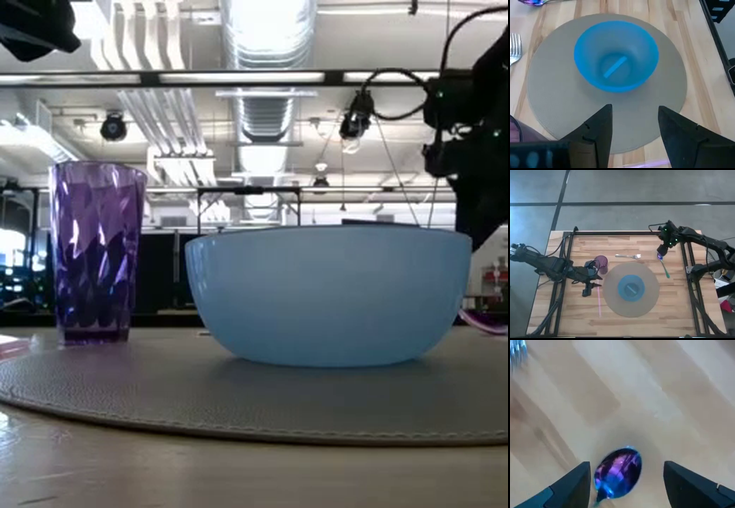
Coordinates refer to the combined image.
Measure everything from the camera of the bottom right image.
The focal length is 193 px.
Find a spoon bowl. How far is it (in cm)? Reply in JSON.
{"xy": [617, 472], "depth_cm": 18.0}
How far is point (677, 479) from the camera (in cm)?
8.9
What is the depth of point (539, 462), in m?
0.217
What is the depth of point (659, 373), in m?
0.205
